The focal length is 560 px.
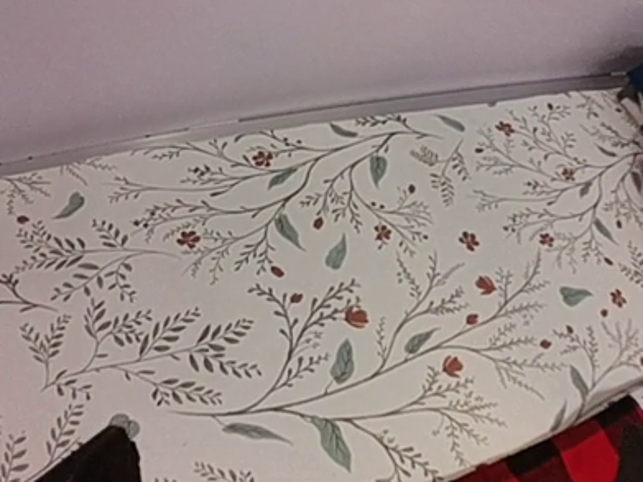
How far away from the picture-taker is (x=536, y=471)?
32.7 cm

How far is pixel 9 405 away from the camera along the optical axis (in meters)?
0.30

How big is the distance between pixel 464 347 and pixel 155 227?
23.2 cm

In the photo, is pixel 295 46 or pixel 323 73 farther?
pixel 323 73

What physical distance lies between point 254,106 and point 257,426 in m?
0.26

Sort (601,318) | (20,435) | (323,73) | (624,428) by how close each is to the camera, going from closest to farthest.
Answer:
(20,435), (624,428), (601,318), (323,73)

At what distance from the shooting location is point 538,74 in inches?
22.71

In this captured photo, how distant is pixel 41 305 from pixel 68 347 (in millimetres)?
36

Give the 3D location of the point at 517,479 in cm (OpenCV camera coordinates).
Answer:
(12.1, 15.5, 32.3)

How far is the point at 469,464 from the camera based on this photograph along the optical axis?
0.34m

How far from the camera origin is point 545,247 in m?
0.44

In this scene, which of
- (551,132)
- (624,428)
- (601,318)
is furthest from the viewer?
(551,132)

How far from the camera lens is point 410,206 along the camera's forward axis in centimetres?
43.9

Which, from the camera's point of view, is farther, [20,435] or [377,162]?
[377,162]

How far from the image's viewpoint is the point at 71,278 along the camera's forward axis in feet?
1.16

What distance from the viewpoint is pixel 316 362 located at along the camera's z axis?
357mm

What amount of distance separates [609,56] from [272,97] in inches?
16.91

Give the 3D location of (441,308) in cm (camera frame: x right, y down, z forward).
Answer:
(8.5, 4.9, 39.5)

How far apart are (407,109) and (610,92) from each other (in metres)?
0.28

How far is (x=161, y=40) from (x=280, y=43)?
0.309 feet

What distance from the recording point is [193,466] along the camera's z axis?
1.013 ft

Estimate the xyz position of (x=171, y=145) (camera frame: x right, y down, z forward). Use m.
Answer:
(-0.118, -0.073, 0.427)

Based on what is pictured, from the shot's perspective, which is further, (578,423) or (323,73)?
(323,73)
